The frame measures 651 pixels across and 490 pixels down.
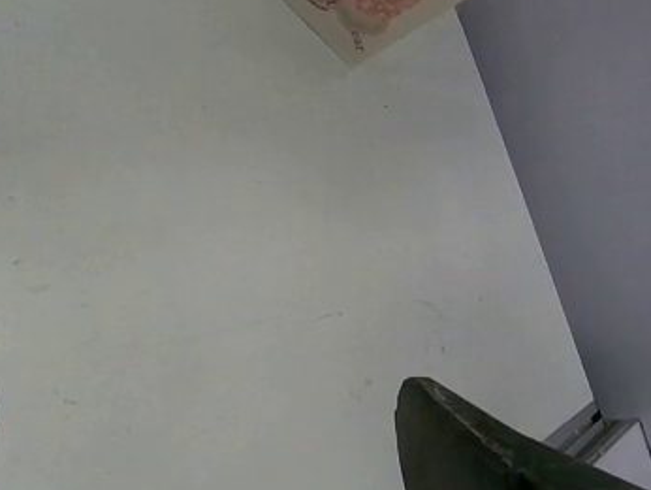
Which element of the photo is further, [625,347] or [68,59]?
[625,347]

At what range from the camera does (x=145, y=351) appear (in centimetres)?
35.8

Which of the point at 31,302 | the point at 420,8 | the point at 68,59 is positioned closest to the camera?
the point at 31,302

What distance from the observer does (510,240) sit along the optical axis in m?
0.71

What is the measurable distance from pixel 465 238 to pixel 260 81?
0.24 m

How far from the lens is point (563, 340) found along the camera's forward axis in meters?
0.73

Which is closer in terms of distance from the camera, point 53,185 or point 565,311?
point 53,185

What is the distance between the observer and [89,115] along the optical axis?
378 mm

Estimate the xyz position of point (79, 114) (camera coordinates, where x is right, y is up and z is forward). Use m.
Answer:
(-0.127, 0.068, 0.374)

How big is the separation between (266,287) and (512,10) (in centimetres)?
49.7

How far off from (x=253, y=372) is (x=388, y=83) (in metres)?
0.31

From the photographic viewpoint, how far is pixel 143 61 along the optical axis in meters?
0.42

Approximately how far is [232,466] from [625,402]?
0.54m

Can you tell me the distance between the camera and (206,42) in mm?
467

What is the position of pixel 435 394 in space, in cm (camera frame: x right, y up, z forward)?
(1.9, -2.6, 13.0)

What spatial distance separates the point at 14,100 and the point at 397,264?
30.2 cm

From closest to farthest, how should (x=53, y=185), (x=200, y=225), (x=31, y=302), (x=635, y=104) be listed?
(x=31, y=302)
(x=53, y=185)
(x=200, y=225)
(x=635, y=104)

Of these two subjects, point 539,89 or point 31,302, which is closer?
point 31,302

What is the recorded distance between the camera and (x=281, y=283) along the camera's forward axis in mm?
451

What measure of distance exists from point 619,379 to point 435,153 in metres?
0.33

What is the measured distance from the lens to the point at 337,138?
546 mm

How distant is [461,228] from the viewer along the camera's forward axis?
0.65m

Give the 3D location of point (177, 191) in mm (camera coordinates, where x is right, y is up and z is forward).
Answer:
(-83, 30, 410)
